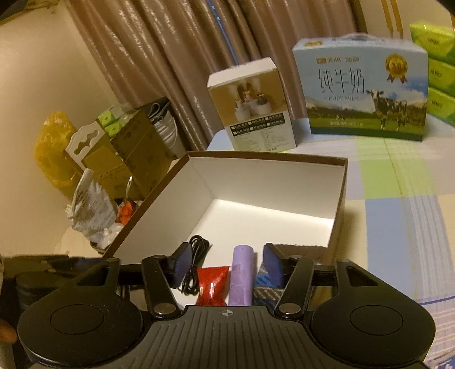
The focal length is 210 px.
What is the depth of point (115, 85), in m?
1.369
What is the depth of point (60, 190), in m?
1.155
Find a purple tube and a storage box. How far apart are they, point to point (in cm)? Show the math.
Purple tube: pixel (241, 287), depth ~ 25.1 cm
Storage box: pixel (233, 199), depth ~ 38.1 cm
Gap across the image ~ 11.1 cm
Depth gap = 38.1 - 25.1 = 13.0 cm
Distance = sqrt(gap across the image**2 + depth gap**2) = sqrt(11.1**2 + 13.0**2) = 17.1 cm
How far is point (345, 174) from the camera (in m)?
0.197
